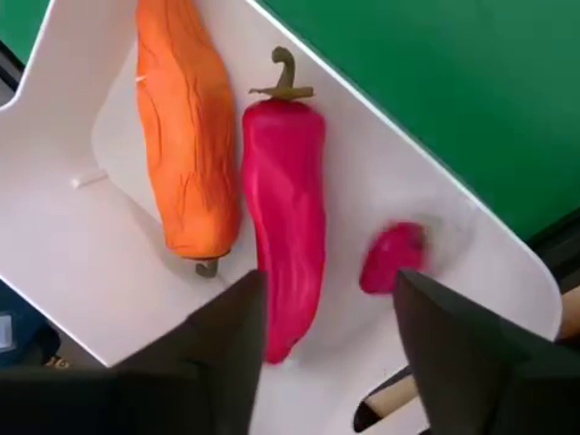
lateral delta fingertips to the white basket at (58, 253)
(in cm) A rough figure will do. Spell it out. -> twelve centimetres left
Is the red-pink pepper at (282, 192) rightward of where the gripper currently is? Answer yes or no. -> no
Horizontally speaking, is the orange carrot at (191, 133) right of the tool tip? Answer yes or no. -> no
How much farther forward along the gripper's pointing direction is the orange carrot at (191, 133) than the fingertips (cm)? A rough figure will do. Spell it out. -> seven centimetres
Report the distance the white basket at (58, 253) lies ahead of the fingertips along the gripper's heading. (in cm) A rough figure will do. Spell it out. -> seven centimetres
